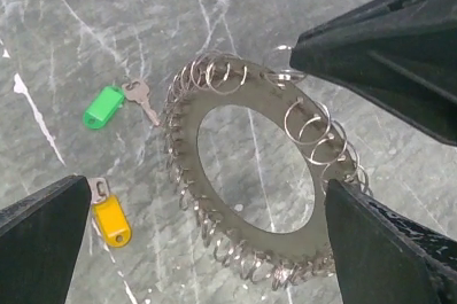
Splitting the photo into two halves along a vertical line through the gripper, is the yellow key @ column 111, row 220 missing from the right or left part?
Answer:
Right
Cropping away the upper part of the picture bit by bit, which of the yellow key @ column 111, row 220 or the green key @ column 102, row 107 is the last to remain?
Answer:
The yellow key
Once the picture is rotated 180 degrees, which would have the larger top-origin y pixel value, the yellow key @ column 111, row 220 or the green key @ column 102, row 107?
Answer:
The green key
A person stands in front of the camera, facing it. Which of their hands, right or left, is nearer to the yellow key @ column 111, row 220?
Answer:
Right
